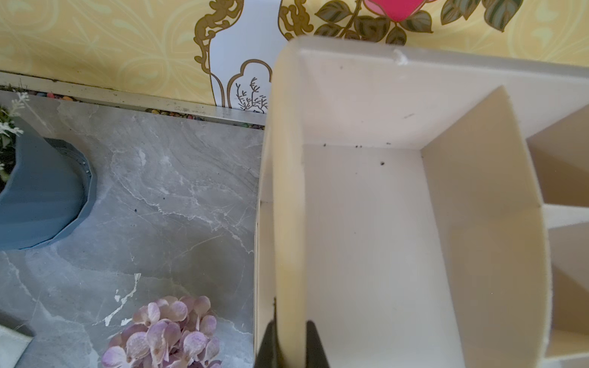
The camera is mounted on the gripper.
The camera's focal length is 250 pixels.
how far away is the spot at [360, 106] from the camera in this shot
~5.7 inches.
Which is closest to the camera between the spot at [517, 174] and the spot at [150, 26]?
The spot at [517, 174].
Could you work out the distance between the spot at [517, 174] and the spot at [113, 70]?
~17.9 inches.
